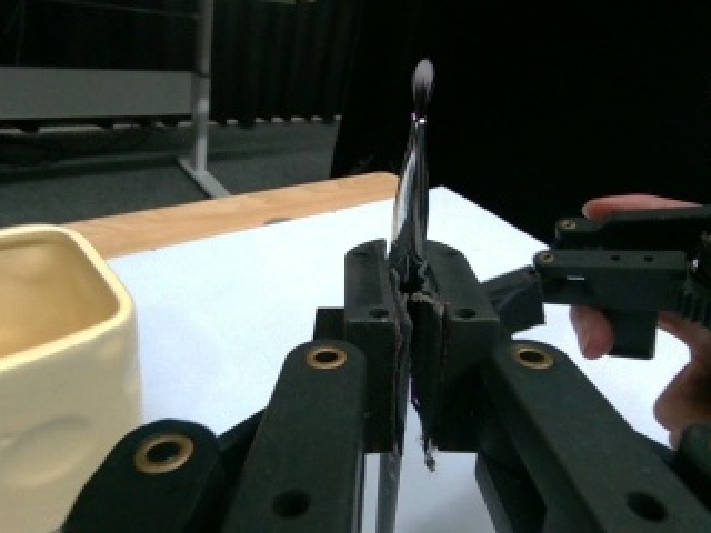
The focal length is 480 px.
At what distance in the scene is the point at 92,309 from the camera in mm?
221

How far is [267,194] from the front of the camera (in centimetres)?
57.5

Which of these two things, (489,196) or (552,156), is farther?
(489,196)

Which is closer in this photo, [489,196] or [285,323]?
[285,323]

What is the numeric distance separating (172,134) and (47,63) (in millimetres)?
536

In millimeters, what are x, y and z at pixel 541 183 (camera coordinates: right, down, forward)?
(434, -195, 1126)

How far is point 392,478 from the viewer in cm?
9.5

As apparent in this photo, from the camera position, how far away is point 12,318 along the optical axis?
225 mm

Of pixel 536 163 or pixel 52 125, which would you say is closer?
pixel 536 163

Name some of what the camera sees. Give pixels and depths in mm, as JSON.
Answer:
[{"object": "thin black brush", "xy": [412, 200], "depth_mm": 96}]

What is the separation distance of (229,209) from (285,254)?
123 mm

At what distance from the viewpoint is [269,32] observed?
2.174 meters

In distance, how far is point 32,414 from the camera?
16.6cm

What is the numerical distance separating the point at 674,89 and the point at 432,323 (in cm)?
101.8

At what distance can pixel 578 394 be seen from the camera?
0.064 m

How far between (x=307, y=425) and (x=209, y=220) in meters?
0.470

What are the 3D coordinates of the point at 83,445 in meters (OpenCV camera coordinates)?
(-0.109, 0.072, 0.192)

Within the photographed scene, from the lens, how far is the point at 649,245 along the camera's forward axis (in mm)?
177
